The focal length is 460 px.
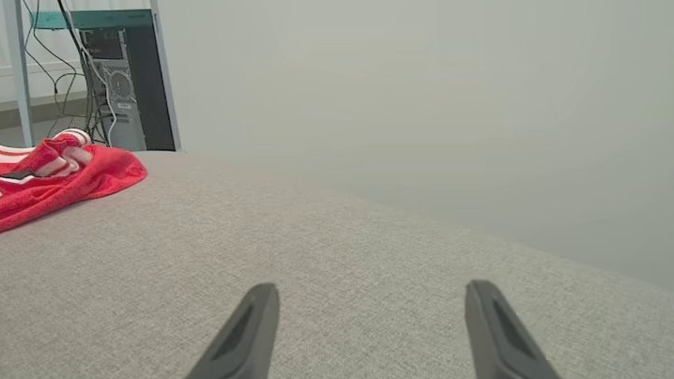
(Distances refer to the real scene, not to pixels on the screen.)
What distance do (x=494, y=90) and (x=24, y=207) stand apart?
494mm

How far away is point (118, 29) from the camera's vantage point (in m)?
1.34

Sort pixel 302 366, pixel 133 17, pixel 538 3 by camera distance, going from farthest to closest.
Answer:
pixel 133 17, pixel 538 3, pixel 302 366

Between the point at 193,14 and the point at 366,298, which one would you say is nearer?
the point at 366,298

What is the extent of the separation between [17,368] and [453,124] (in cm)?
53.3

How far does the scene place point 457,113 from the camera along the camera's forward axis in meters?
0.60

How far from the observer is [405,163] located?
2.227 ft

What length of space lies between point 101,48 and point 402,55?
42.53 inches

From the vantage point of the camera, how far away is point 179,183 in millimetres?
431

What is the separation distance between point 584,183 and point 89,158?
511 millimetres

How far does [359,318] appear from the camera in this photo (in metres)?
0.22

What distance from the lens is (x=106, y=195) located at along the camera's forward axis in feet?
1.29

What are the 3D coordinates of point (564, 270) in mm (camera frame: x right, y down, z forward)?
(148, 53, 291)

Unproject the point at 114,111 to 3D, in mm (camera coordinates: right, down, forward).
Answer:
(-668, -233, 1444)

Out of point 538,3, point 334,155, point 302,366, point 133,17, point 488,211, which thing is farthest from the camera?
point 133,17

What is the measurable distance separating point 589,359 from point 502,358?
15.1cm

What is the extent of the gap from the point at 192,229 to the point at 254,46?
0.55 metres

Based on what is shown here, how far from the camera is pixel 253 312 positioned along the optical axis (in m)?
0.09

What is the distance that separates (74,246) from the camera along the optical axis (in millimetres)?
300

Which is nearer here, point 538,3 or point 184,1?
point 538,3

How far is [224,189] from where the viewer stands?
42.5 cm

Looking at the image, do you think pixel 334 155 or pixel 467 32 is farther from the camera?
pixel 334 155

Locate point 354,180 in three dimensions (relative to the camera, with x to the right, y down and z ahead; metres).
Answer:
(0.029, -0.013, 0.749)
